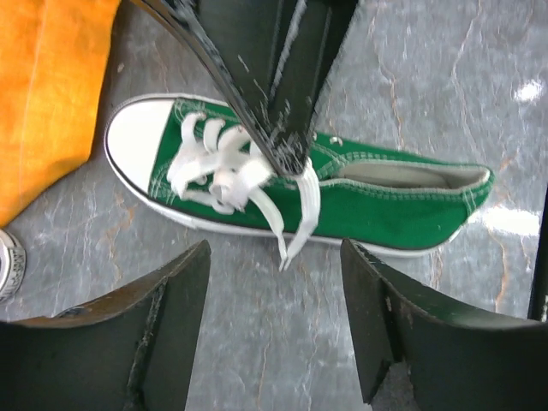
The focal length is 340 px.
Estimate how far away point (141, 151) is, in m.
0.236
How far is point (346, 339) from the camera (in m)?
0.231
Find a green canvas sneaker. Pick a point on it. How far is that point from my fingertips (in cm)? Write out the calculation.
Where the fingertips would meet: at (275, 248), depth ≈ 14.9 cm
Green canvas sneaker: at (180, 149), depth ≈ 22.8 cm
Forward = object depth − fingertip depth = 22.8 − 14.9 = 7.9 cm
Right of the fingertips ≈ -6.6 cm
Down from the fingertips ≈ -5.8 cm
Total distance = √(forward² + right² + down²) = √(7.9² + (-6.6)² + (-5.8)²) = 11.8 cm
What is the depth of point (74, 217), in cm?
28.1
